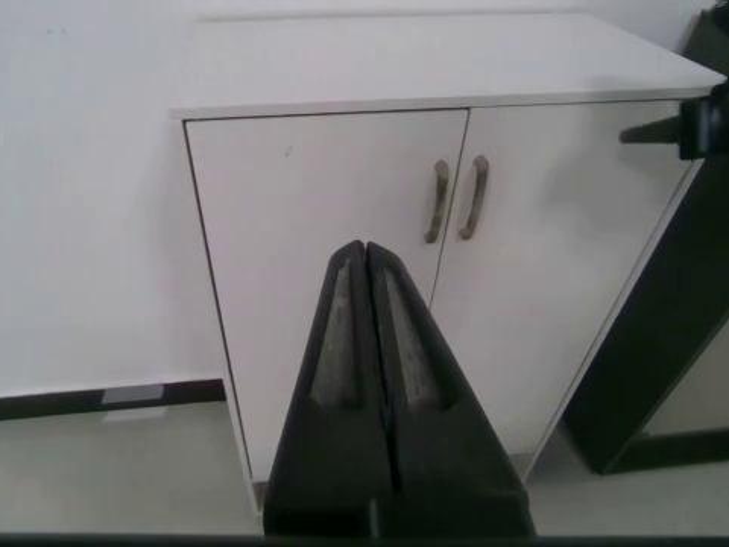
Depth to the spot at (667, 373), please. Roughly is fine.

71 centimeters.

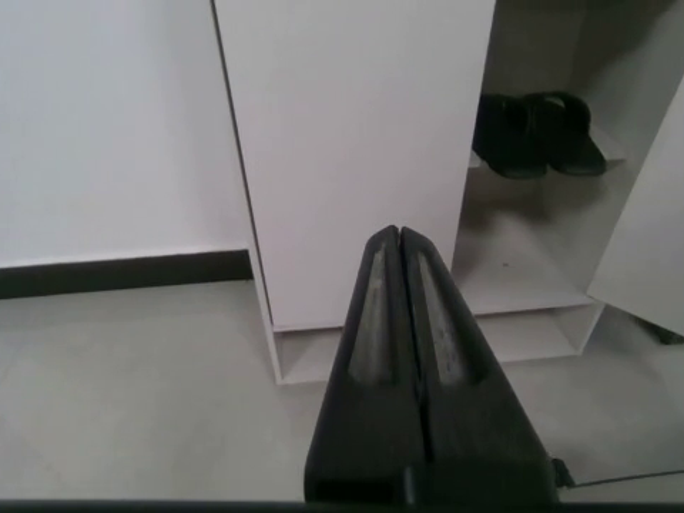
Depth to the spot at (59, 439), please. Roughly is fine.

59 centimeters.

